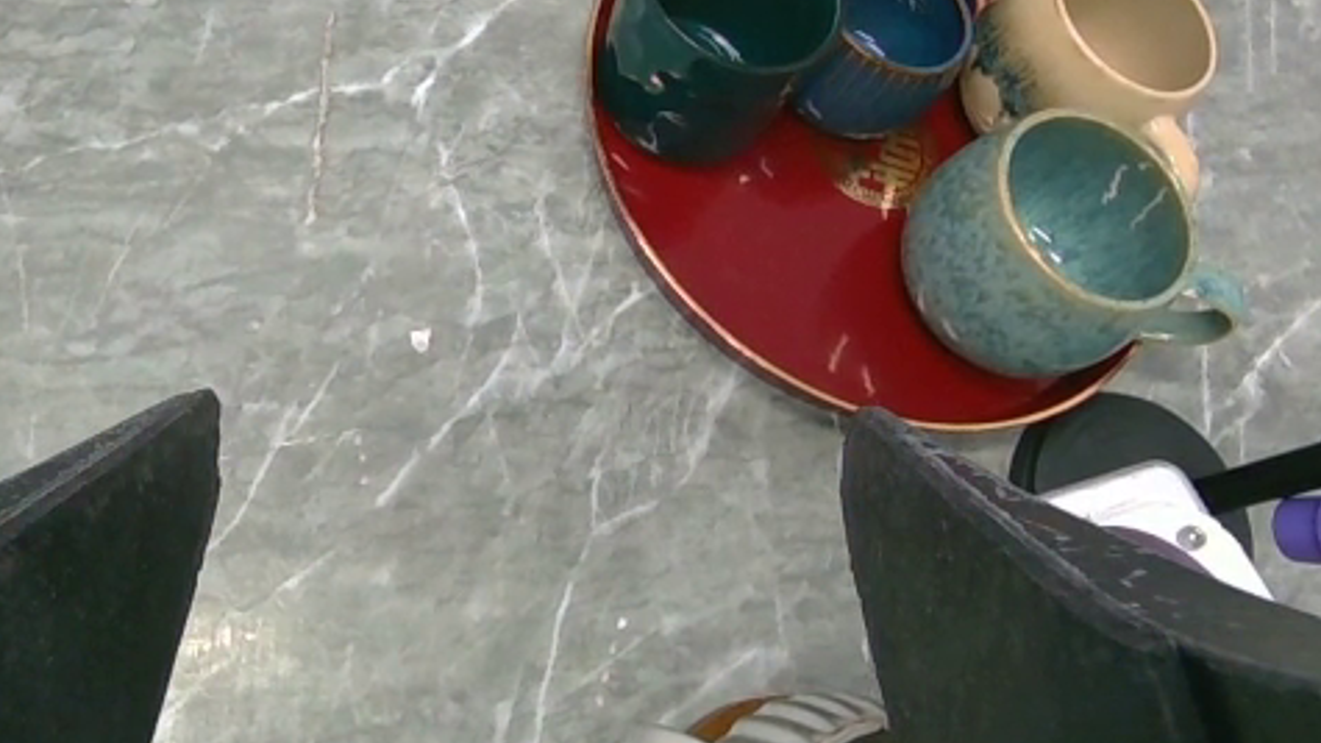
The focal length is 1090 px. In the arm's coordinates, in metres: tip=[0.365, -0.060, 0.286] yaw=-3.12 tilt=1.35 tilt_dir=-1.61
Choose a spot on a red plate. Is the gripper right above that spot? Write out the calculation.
Red plate: at (771, 246)
Going straight down, the gripper lands at: (358, 675)
Offset right in the picture ≈ 0.164 m
Offset up in the picture ≈ 0.190 m
Picture right, in the arm's axes = (cos(yaw), sin(yaw)) = (cos(-3.12), sin(-3.12)) = (-1.000, -0.022)
Picture up, in the arm's axes = (-sin(yaw), cos(yaw)) = (0.022, -1.000)
Move = offset right · picture right + offset up · picture up = 0.164 · (-1.000, -0.022) + 0.190 · (0.022, -1.000) = (-0.160, -0.194) m
Goal = tip + move = (0.365, -0.060) + (-0.160, -0.194) = (0.205, -0.254) m
Length of the move = √((-0.160)² + (-0.194)²) = 0.251 m
Lined up (within 0.02 m)? 0.251 ≥ 0.02, so no
